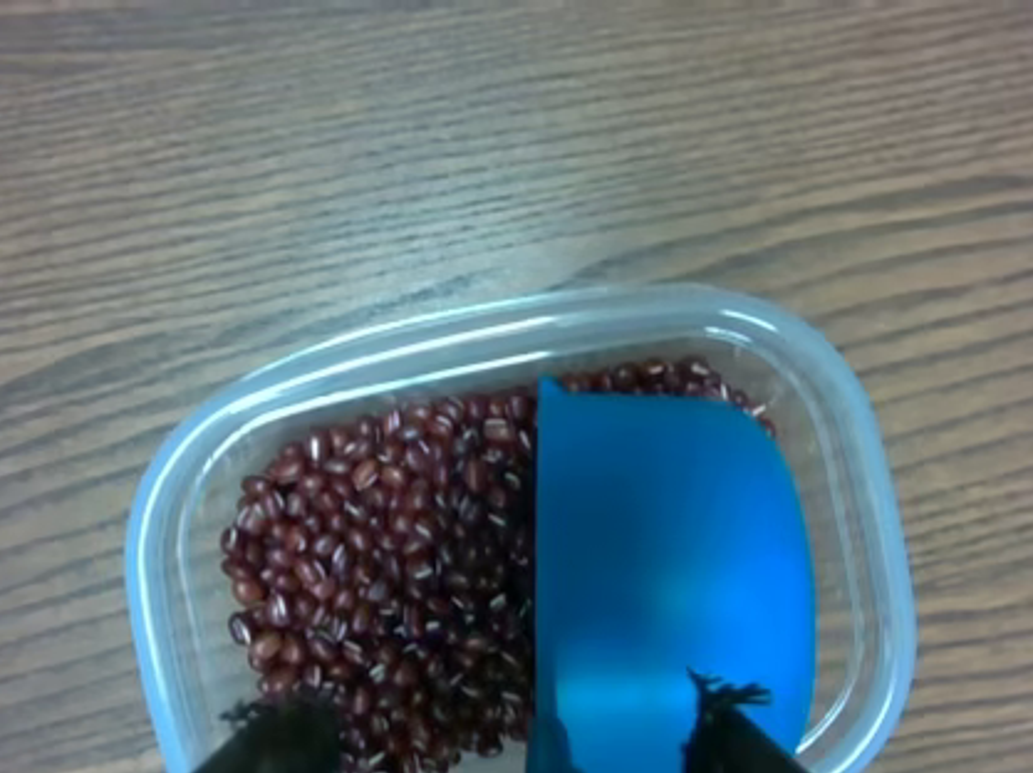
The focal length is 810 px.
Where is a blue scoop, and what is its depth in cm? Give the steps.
Pixel: (672, 585)
Endpoints: (536, 633), (813, 648)
Size in the image = √((813 - 536)² + (648 - 633)²) = 277 px
Actual size ≈ 4.8 cm
Distance from the camera = focal length × actual size / size in the image = 810 × 4.8 / 277 = 14.0 cm
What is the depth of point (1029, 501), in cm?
24.6
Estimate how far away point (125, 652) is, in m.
0.234
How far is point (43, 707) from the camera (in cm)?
23.3
